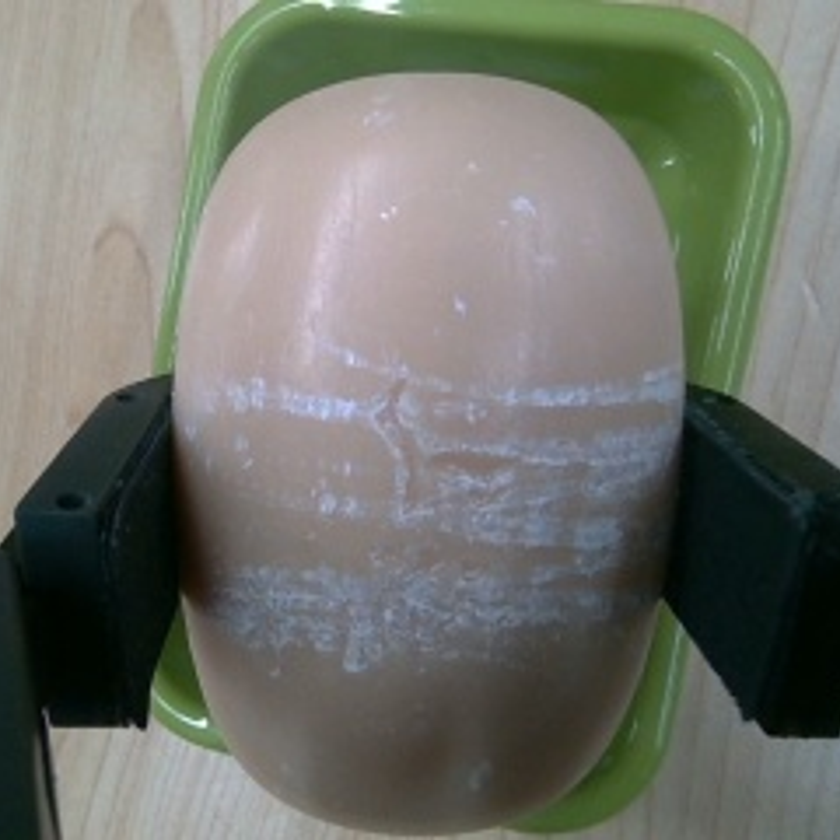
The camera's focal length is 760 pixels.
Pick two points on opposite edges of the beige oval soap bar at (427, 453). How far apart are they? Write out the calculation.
Physical span ≈ 5.5 cm
Edge pixels: (180, 453), (673, 453)
Apparent span = 673 - 180 = 493 px
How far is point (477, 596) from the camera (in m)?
0.078
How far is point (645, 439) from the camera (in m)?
0.081
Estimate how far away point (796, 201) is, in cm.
14.1
